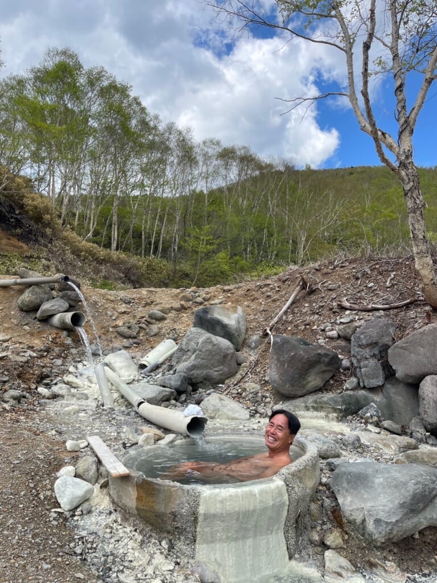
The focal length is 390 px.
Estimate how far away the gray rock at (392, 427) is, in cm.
448.0
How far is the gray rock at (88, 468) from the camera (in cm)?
313.9
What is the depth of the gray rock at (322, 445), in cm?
363.1
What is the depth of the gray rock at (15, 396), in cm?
496.9
